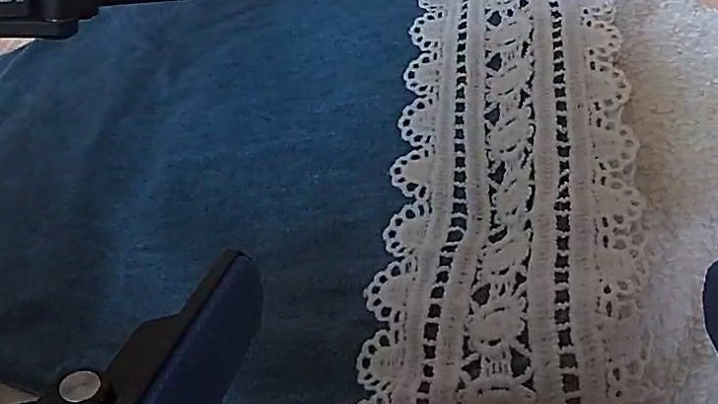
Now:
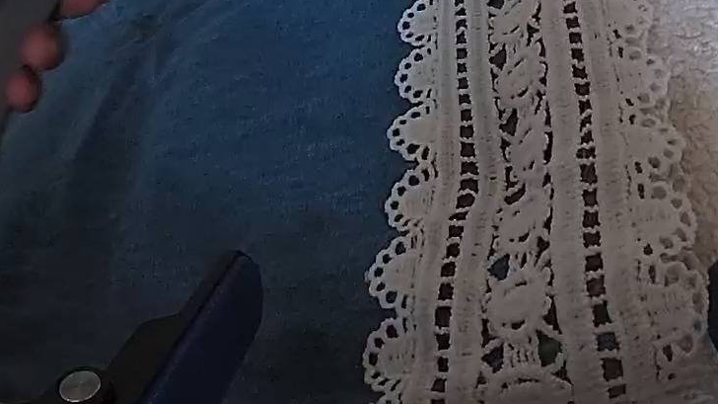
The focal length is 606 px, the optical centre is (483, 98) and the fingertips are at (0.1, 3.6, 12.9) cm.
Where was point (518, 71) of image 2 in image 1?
[508, 129]
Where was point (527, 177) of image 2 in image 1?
[509, 221]
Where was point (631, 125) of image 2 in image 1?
[602, 186]
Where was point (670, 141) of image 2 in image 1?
[633, 202]
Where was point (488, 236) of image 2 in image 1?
[473, 268]
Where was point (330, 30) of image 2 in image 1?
[339, 69]
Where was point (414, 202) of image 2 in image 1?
[410, 233]
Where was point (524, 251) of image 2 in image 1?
[503, 282]
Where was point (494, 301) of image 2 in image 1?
[475, 322]
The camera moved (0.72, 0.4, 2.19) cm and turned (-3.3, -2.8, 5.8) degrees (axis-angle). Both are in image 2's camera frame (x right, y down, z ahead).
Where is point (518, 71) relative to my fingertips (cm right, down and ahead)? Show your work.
In image 1: (508, 129)
Lens distortion: small
Corrected for the turn = (508, 129) rotated by (3.3, 2.8, -5.8) degrees = (539, 90)
Shift in x = 539 - 518 = 21 px
Pixels from centre = 539 - 483 = 56 px
Depth = (focal length · move right - pixels from centre · move ahead) / shift = (606 · 0.72 - 56 · 2.19) / 21 = (436.32 - 122.64) / 21 = 313.68 / 21 = 14.9 cm
Right of the camera = (x - centre x) · depth / focal length = (518 - 483) · 14.9 / 606 = 0.9 cm
Down from the camera = (y - centre y) · depth / focal length = (71 - 98) · 14.9 / 606 = -0.7 cm
From the fingertips = (right, down, depth) - fingertips = (0.9, -0.7, 14.9) - (0.1, 3.6, 12.9) = (0.8, -4.3, 2.0) cm
Would closing now pinch that exact spot? no
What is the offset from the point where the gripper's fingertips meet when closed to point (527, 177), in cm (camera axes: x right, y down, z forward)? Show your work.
In image 1: (509, 221)
Lens distortion: small
Corrected for the turn = (509, 221) rotated by (3.3, 2.8, -5.8) degrees = (549, 181)
Shift in x = 549 - 527 = 22 px
Pixels from centre = 549 - 483 = 66 px
Depth = (focal length · move right - pixels from centre · move ahead) / shift = (606 · 0.72 - 66 · 2.19) / 22 = (436.32 - 144.54) / 22 = 291.78 / 22 = 13.3 cm
Right of the camera = (x - centre x) · depth / focal length = (527 - 483) · 13.3 / 606 = 1.0 cm
Down from the camera = (y - centre y) · depth / focal length = (177 - 98) · 13.3 / 606 = 1.7 cm
From the fingertips = (right, down, depth) - fingertips = (1.0, 1.7, 13.3) - (0.1, 3.6, 12.9) = (0.9, -1.9, 0.4) cm
Would closing now pinch that exact spot? maybe
